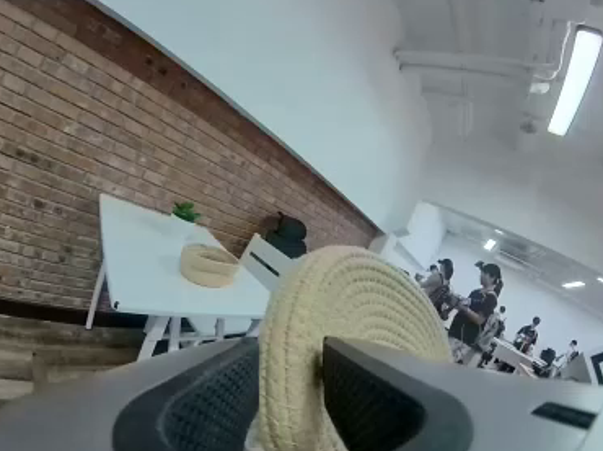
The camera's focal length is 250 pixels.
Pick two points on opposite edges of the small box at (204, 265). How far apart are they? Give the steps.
Actual size ≈ 18.7 cm
Edge pixels: (181, 263), (238, 269)
Size in pixels = √((238 − 181)² + (269 − 263)²) = 57 px
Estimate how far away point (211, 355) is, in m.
0.089
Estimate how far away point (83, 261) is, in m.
1.018
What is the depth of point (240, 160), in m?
1.464
